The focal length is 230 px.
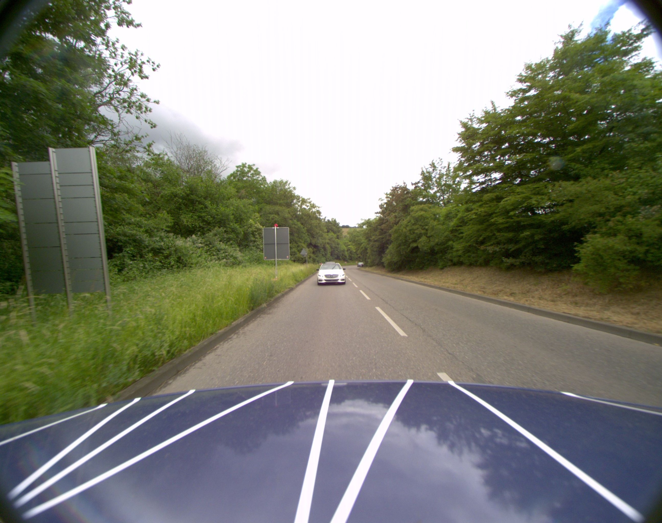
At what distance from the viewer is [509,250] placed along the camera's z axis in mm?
9258

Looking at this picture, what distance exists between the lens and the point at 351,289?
13.6 meters

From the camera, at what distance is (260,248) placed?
34.4m

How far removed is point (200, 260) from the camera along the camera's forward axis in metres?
17.2

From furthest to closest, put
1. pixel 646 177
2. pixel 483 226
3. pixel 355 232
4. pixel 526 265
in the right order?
pixel 355 232 > pixel 483 226 > pixel 526 265 > pixel 646 177

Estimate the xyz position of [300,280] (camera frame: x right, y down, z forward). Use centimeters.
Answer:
(-224, 117, 1652)

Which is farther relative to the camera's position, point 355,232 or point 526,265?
point 355,232

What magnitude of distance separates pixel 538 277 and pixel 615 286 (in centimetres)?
271

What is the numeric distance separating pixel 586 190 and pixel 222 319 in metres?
10.1

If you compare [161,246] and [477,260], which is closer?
[477,260]

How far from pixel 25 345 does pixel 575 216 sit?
38.8 feet

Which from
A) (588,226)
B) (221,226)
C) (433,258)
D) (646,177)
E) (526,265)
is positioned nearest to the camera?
(646,177)

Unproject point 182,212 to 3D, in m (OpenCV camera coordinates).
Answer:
(-13.88, -4.81, 21.63)

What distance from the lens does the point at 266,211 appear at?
39739mm

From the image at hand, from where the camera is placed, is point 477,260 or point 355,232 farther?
point 355,232

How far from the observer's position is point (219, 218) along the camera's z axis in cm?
2246

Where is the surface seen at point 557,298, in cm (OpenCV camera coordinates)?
(697, 107, 721)

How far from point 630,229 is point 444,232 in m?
11.3

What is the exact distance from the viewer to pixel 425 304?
837 cm

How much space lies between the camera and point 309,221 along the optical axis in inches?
1984

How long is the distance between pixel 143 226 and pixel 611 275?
67.0 ft

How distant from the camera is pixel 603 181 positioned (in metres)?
5.96

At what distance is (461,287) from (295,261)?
1183 inches
